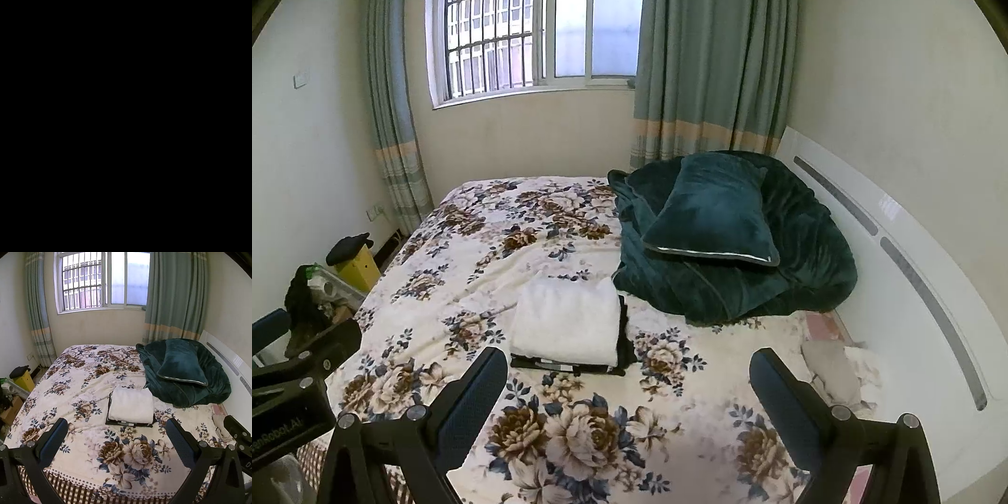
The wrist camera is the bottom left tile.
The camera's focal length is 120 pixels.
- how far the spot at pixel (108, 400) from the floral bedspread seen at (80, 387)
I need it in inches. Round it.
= 10
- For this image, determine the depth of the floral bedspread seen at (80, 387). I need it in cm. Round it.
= 86
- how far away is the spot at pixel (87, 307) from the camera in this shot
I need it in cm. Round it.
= 151
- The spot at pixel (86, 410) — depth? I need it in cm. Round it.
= 71
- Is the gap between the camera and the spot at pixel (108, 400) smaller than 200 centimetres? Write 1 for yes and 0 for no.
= 1
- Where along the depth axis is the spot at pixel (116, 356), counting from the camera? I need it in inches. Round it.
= 49
